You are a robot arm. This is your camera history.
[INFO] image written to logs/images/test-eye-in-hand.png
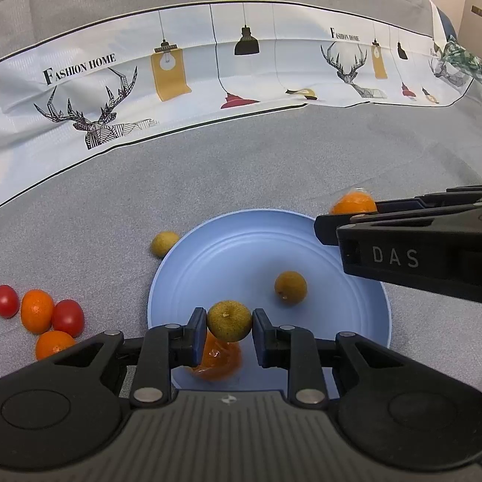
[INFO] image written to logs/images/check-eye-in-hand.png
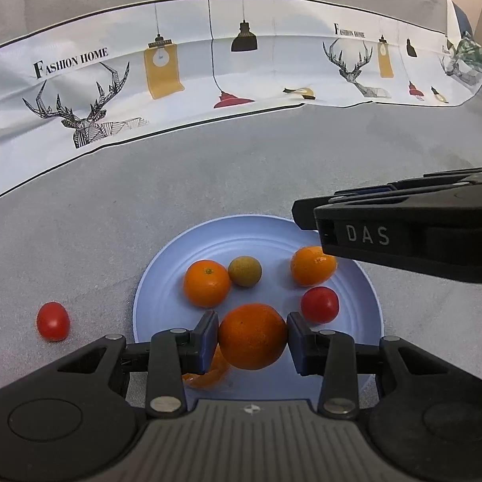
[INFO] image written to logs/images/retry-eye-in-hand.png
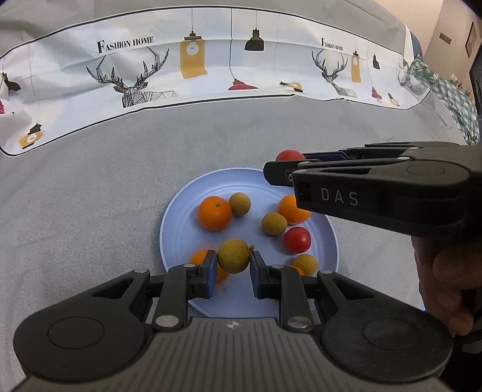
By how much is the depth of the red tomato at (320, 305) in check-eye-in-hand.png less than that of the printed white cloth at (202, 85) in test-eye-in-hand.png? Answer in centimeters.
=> 23.8
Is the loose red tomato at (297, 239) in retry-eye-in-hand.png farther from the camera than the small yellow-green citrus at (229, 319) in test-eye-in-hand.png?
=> Yes
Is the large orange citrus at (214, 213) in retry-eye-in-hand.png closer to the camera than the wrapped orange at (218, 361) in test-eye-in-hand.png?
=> No
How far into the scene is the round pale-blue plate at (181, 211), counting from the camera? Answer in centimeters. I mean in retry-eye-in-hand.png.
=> 25.1
